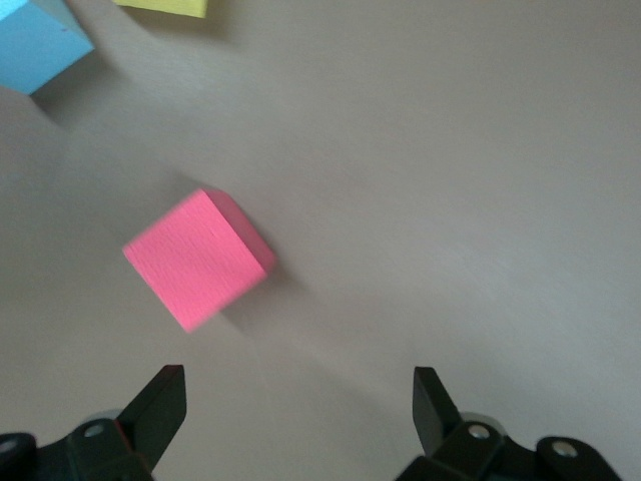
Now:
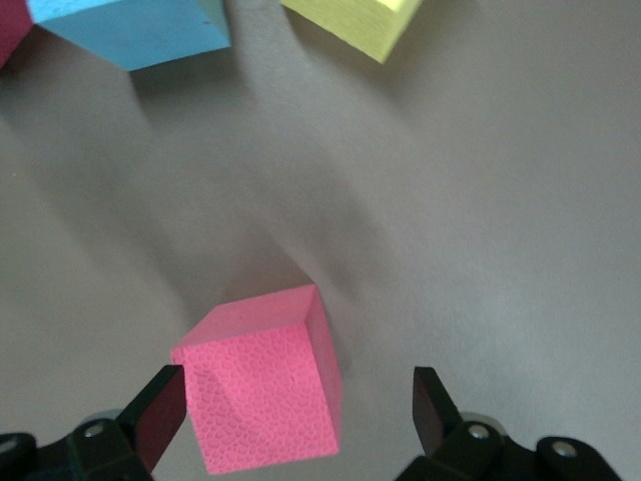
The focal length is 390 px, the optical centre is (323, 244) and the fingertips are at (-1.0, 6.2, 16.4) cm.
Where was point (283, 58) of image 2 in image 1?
[135, 41]
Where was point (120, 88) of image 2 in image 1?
[28, 108]
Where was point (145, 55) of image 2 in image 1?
[35, 74]
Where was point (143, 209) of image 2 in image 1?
[78, 188]
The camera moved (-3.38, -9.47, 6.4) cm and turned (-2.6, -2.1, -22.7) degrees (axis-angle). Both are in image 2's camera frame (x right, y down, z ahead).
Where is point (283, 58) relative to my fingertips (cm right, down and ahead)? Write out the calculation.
Match in image 1: (135, 41)
Lens distortion: small
Without the rotation = (135, 41) rotated by (2.6, 2.1, 22.7) degrees = (244, -34)
Shift in y = -34 - 58 = -92 px
Pixels from centre = -34 - 244 = -278 px
Depth = (focal length · move down - pixels from centre · move ahead) / shift = (390 · (-9.47) - (-278) · 6.4) / (-92) = (-3693.3 - (-1779.2)) / (-92) = -1914.1 / (-92) = 20.8 cm
Right of the camera = (x - centre x) · depth / focal length = (283 - 323) · 20.8 / 390 = -2.1 cm
Down from the camera = (y - centre y) · depth / focal length = (58 - 244) · 20.8 / 390 = -9.9 cm
Offset = (right, down, depth) - fingertips = (-2.1, -9.9, 20.8) - (-1.0, 6.2, 16.4) = (-1.1, -16.1, 4.4) cm
Is that point where the fingertips would close? no
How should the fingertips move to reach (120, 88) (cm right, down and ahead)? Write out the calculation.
Match in image 1: (28, 108)
Lens distortion: small
Without the rotation = (28, 108) rotated by (2.6, 2.1, 22.7) degrees = (121, -10)
Shift in y = -10 - 88 = -98 px
Pixels from centre = -10 - 244 = -254 px
Depth = (focal length · move down - pixels from centre · move ahead) / shift = (390 · (-9.47) - (-254) · 6.4) / (-98) = (-3693.3 - (-1625.6)) / (-98) = -2067.7 / (-98) = 21.1 cm
Right of the camera ≈ -11.2 cm
Down from the camera ≈ -8.5 cm
Offset = (right, down, depth) - fingertips = (-11.2, -8.5, 21.1) - (-1.0, 6.2, 16.4) = (-10.2, -14.7, 4.7) cm
Is that point where the fingertips would close? no
